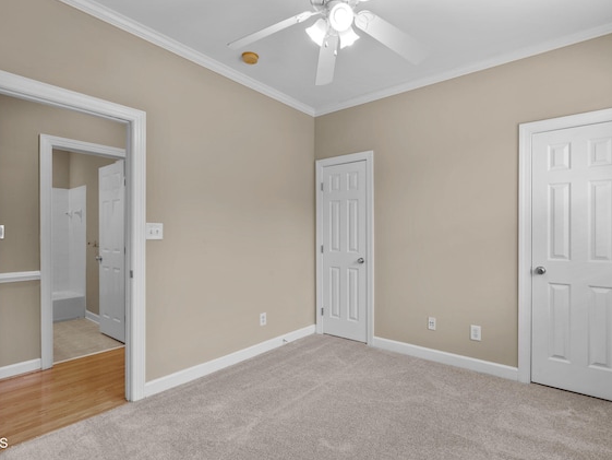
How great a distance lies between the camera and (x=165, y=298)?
2.78 meters

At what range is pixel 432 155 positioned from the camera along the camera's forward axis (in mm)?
3268

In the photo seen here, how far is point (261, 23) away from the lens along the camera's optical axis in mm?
2486

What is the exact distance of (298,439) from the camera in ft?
6.75

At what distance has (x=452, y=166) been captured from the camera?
3.14 meters

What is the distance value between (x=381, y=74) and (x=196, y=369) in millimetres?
3112

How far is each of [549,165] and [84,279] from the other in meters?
5.70

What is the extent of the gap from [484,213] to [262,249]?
83.8 inches

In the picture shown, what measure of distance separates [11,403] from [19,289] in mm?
1024

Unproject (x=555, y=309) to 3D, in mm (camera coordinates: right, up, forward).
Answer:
(1948, -620, 2616)

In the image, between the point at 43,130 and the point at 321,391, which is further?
the point at 43,130

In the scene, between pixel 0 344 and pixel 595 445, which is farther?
pixel 0 344

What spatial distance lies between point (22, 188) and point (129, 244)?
1.54 m

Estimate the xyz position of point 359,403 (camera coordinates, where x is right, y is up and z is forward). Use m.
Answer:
(0.39, -1.24, 2.46)

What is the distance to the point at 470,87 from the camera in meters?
3.04

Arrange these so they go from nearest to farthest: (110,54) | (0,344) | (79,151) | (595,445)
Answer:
(595,445) < (110,54) < (0,344) < (79,151)

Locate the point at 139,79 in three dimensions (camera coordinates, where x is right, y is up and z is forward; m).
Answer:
(-1.23, 1.11, 2.63)

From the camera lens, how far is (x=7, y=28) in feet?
6.66

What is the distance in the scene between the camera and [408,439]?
6.65ft

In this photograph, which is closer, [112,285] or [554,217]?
[554,217]

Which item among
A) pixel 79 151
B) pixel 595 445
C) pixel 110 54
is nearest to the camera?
pixel 595 445

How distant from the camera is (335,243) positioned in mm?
4027

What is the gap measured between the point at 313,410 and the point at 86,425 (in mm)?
1444
